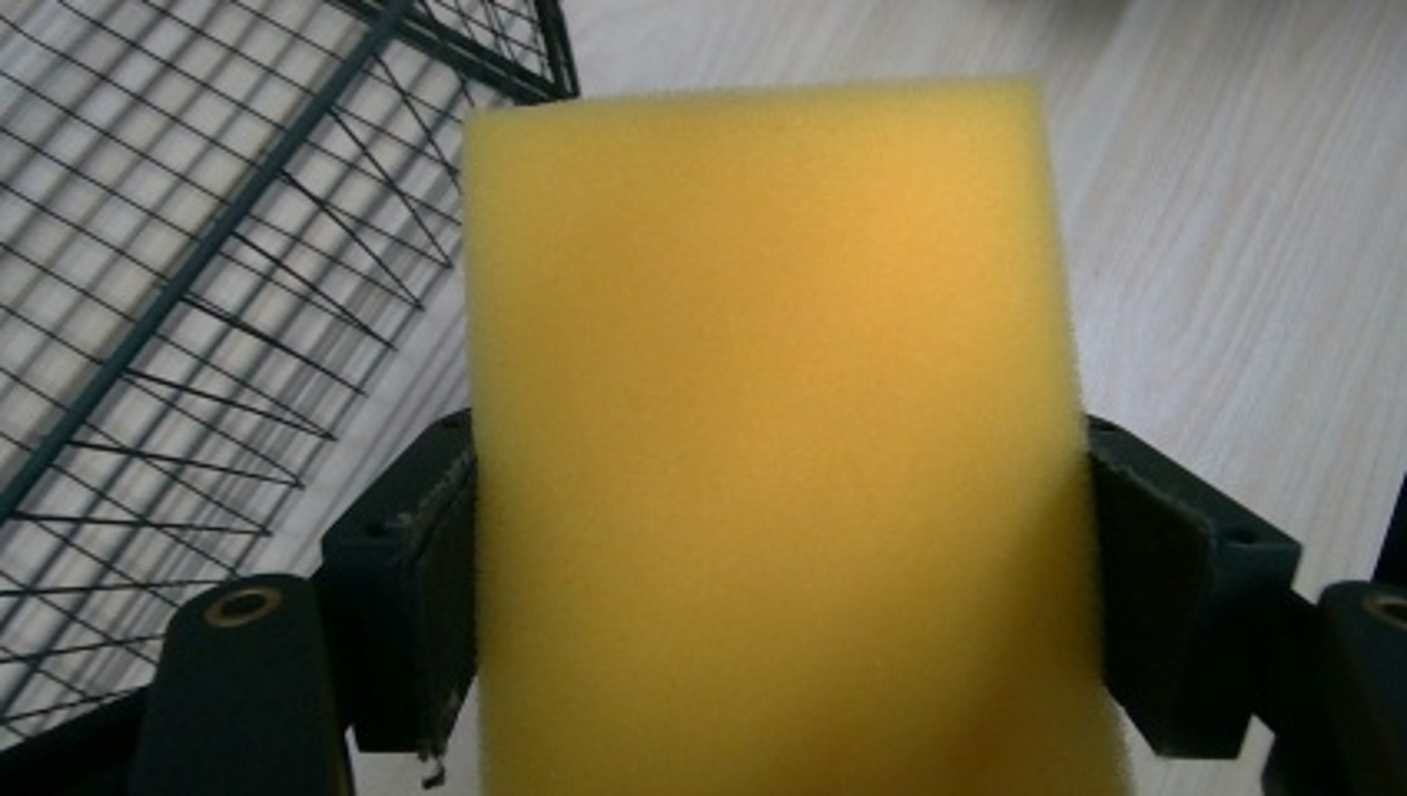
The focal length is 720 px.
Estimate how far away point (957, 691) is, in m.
0.08
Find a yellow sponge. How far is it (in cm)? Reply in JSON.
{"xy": [788, 545], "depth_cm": 7.7}
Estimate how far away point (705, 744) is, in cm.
7.7
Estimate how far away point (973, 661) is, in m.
0.08
